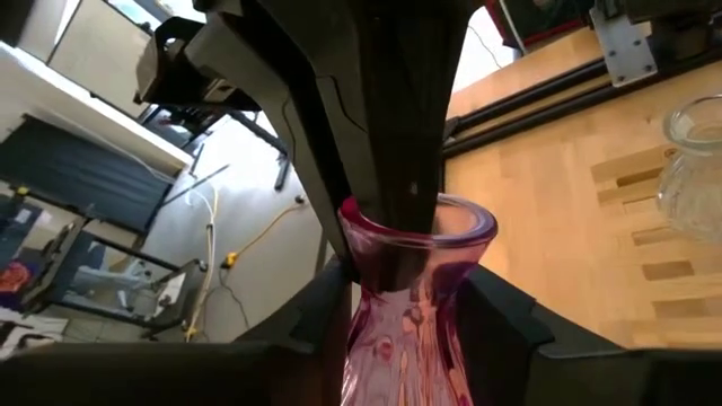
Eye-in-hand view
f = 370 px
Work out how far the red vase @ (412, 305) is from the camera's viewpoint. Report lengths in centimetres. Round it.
8 centimetres
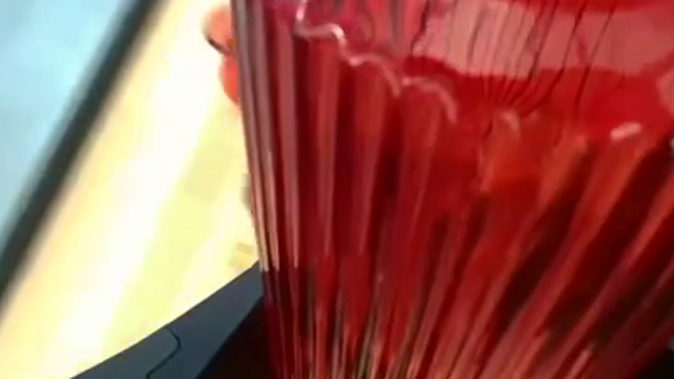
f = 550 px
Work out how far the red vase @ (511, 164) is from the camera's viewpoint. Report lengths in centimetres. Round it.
5 centimetres
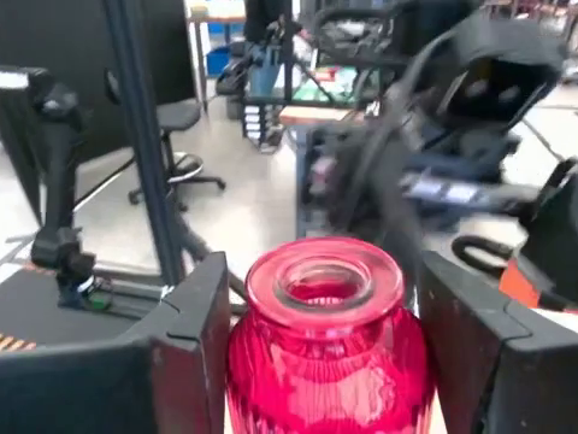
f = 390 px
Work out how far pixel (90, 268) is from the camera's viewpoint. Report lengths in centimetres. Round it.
80 centimetres
